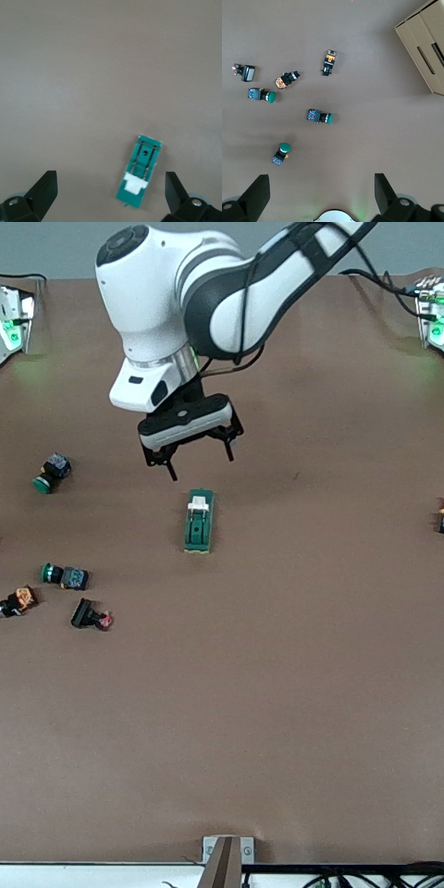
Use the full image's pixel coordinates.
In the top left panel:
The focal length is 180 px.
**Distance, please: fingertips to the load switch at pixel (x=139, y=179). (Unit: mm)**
approx. 152 millimetres

